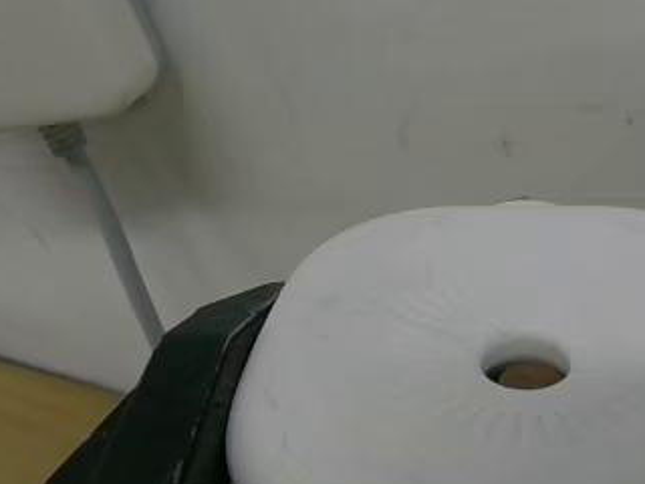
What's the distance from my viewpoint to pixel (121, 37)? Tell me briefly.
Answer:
Roughly 22.8 cm.
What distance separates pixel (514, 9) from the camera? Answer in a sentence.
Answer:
It's 18.8 cm away.
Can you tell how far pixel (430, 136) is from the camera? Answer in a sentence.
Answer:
That's 22.5 cm.
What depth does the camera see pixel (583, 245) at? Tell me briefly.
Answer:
Somewhere near 8.5 cm.
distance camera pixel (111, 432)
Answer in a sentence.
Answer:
The camera is 6.9 cm from pixel (111, 432).
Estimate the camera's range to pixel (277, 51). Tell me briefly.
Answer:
Somewhere near 22.9 cm.
